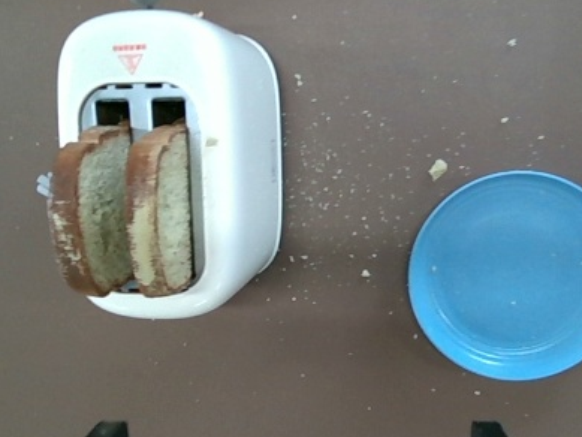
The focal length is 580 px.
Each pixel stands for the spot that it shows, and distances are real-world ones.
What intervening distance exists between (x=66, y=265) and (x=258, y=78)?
0.212 meters

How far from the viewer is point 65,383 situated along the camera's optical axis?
0.647 m

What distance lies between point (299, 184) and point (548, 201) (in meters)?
0.232

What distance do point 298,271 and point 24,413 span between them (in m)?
0.352

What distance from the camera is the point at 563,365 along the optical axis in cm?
51.9

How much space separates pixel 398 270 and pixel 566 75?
0.776 feet

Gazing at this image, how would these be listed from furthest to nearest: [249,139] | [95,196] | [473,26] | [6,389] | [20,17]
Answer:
[6,389]
[20,17]
[473,26]
[249,139]
[95,196]

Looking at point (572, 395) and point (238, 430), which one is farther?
point (238, 430)

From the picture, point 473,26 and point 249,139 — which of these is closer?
point 249,139

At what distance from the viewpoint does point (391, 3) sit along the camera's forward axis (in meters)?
0.521

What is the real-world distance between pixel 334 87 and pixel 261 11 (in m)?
0.099

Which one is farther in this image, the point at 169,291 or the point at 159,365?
the point at 159,365

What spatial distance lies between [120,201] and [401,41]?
0.290m

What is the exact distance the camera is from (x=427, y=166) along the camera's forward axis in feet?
1.766

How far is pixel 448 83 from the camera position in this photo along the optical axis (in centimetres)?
52.3

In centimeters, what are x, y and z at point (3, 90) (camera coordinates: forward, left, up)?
(60.3, 28.7, 12.9)

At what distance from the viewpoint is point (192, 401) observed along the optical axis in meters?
0.623

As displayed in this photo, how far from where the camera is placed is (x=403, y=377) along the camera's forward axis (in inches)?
22.66

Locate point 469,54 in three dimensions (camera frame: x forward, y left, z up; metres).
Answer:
(0.515, -0.163, 0.150)

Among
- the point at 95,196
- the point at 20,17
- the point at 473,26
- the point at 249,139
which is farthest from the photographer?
the point at 20,17

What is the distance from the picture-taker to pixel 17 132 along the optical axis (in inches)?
23.93

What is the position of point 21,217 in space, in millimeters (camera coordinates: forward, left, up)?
(623, 277, 1)

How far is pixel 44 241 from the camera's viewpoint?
0.623 m
